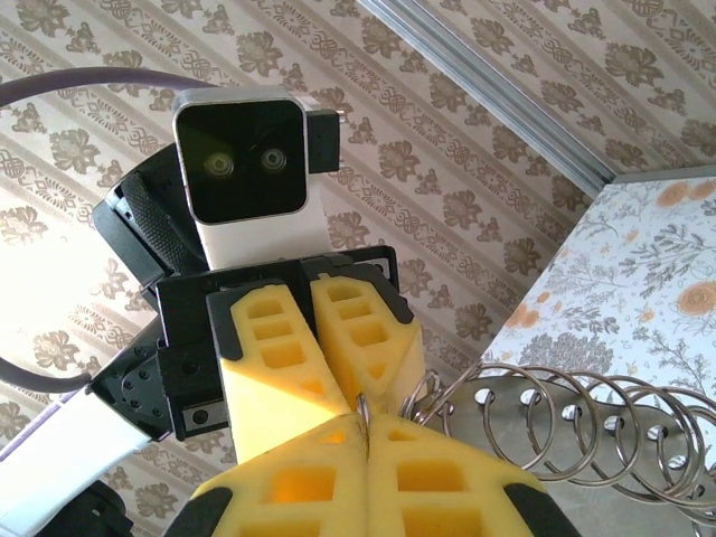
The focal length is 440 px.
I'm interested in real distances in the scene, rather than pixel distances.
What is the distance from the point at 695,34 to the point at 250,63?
558 mm

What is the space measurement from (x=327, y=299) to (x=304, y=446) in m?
0.069

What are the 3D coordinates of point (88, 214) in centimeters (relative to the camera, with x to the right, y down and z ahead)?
(-41.8, -8.3, 66.5)

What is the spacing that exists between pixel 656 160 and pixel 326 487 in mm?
726

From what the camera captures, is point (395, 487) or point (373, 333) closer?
point (395, 487)

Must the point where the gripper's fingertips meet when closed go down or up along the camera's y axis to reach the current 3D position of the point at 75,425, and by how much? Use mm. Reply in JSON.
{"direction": "down", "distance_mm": 64}

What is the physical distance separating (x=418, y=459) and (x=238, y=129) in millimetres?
120

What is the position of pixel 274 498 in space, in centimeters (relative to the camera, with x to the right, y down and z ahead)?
(-1.3, 3.4, 6.5)

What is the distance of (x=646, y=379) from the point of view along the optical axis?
1.396ft

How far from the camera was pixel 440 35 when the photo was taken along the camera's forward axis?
26.17 inches

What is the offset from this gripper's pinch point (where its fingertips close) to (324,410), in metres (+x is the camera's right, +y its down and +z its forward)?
(-0.009, -0.004, 0.005)

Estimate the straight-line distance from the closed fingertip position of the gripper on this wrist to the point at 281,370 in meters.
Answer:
0.028

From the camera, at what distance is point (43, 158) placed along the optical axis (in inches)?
25.40

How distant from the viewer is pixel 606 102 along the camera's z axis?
58.0 cm

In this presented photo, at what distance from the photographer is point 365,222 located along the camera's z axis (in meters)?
0.721

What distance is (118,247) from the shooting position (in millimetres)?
235

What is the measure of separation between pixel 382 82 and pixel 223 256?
0.607 meters

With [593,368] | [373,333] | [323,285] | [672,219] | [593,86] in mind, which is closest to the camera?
[373,333]

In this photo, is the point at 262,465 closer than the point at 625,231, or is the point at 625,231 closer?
the point at 262,465

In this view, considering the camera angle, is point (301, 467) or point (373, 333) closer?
point (301, 467)

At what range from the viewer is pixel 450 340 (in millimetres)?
767

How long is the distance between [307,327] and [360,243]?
601 mm

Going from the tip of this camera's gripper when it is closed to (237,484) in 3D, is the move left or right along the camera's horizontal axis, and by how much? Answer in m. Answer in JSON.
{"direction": "left", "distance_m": 0.019}

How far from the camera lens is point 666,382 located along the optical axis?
40.6cm

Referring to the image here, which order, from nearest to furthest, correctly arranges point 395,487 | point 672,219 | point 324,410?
1. point 395,487
2. point 324,410
3. point 672,219

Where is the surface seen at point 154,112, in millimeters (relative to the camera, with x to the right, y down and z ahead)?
(-313, -236, 658)

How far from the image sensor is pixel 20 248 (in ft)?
2.161
